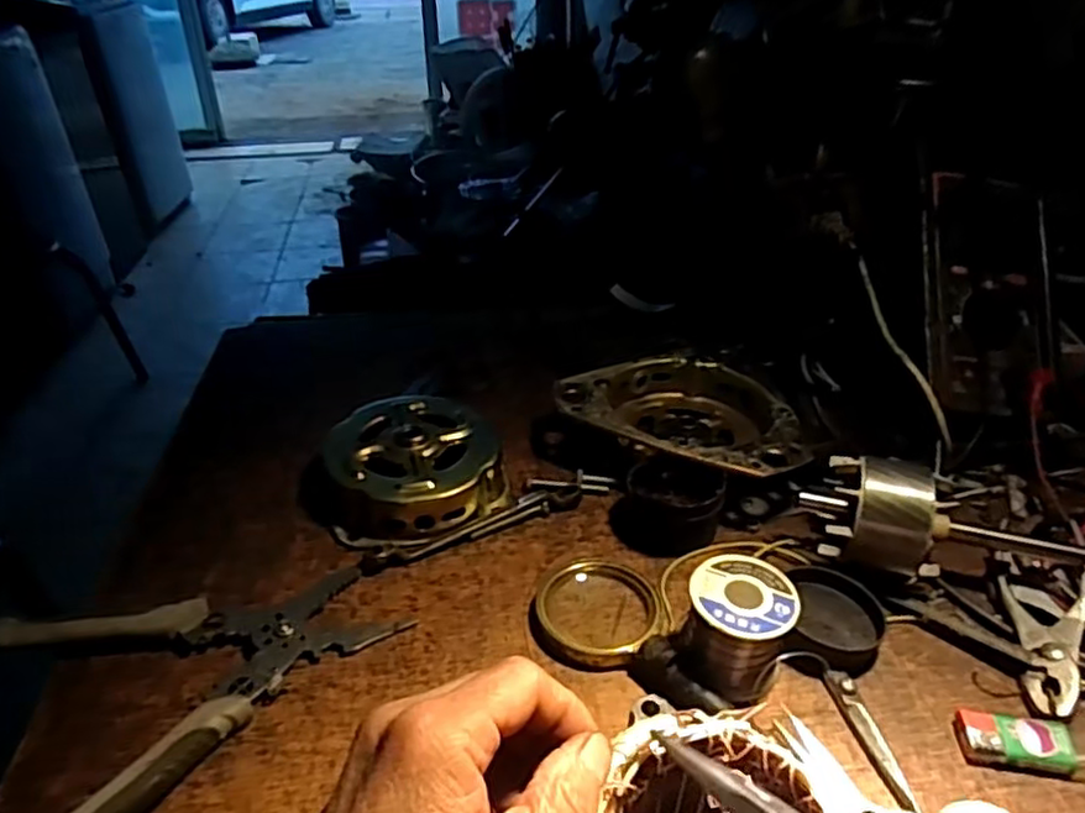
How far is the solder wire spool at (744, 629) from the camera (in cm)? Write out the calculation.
Opposite edges: (743, 554), (743, 704)
Physical span ≈ 7.5 cm
Span in pixels = 704 - 554 = 150 px
Focal length ≈ 780 px
Depth = focal length × physical span / span in pixels = 780 × 7.5 / 150 = 39.0 cm
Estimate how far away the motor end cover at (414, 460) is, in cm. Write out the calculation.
Opposite edges: (323, 467), (503, 467)
Physical span ≈ 11.6 cm
Span in pixels = 503 - 323 = 180 px
Depth = focal length × physical span / span in pixels = 780 × 11.6 / 180 = 50.3 cm
